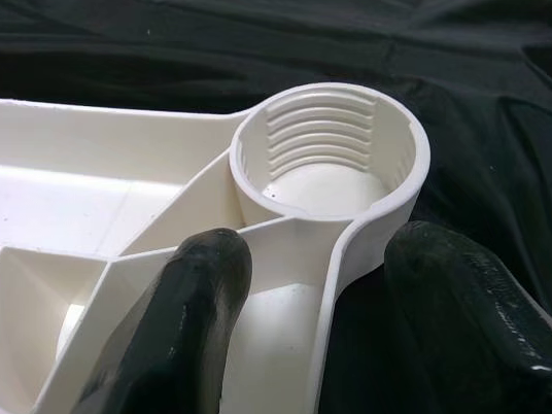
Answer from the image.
Depth of the threaded corner socket @ 329,148 from the viewer? Give it in millimetres. Reply in plain English.
Around 166 millimeters.
the depth at the spot at pixel 339,191? Give it in millimetres. Reply in plain English.
About 157 millimeters from the camera.
So is the spot at pixel 432,311 further from the camera than 38 millimeters, would you say? Return a boolean.
true
Quick one: depth of the spot at pixel 76,197? Give it in millimetres. Reply in plain English.
I'd say 187 millimeters.
